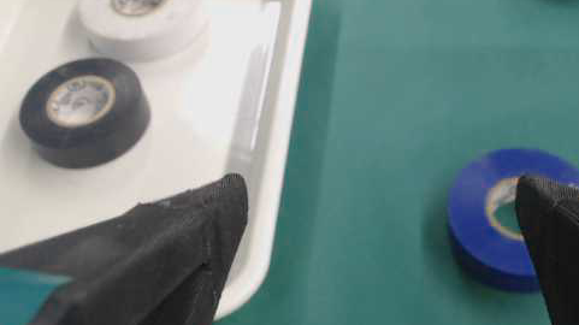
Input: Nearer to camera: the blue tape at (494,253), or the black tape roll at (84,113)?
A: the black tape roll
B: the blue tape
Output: B
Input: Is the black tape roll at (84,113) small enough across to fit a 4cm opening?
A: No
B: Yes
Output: A
